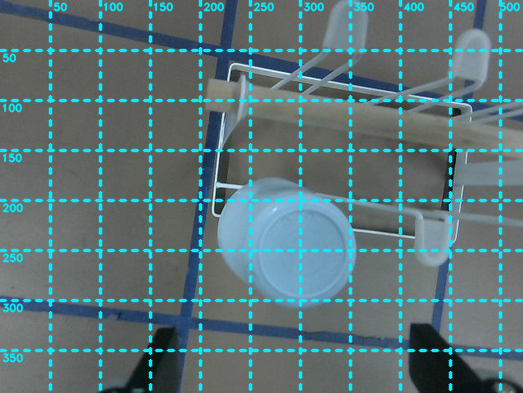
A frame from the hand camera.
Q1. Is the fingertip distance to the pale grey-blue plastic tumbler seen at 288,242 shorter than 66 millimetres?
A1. yep

